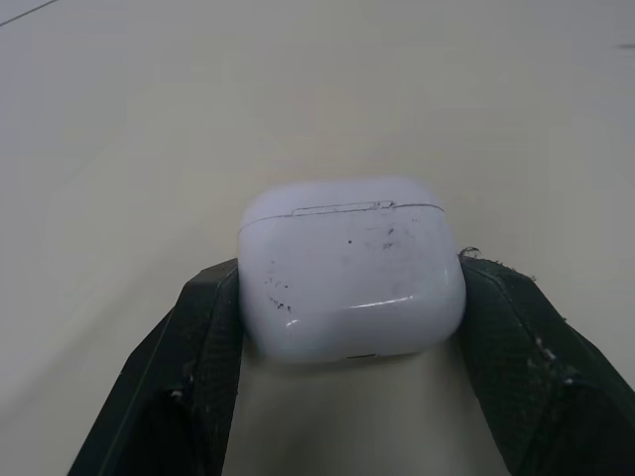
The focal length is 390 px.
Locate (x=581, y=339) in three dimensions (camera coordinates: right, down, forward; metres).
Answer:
(0.043, 0.017, 0.063)

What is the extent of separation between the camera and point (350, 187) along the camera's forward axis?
0.294ft

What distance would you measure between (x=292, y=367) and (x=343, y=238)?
0.034m

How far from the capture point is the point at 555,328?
6.4 centimetres

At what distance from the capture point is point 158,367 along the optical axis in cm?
6.1

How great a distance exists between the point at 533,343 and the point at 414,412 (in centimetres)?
3.6

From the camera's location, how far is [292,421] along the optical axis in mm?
87

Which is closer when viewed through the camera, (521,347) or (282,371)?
(521,347)

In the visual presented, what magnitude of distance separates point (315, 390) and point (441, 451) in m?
0.030

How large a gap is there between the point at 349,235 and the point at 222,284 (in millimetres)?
28

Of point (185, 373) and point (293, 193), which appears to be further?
point (293, 193)

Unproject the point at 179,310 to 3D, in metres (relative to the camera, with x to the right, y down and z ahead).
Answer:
(-0.025, 0.013, 0.069)

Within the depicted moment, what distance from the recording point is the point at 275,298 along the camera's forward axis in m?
0.078

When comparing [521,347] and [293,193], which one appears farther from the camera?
[293,193]

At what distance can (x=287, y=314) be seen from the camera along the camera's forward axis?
76 millimetres

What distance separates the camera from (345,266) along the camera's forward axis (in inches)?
3.12

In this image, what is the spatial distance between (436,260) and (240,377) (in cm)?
5.2

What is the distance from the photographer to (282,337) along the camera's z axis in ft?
0.251

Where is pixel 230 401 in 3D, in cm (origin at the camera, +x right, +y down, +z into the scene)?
(-1.7, 3.2, 7.6)

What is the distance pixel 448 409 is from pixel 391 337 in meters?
0.026

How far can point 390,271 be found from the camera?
0.079 meters
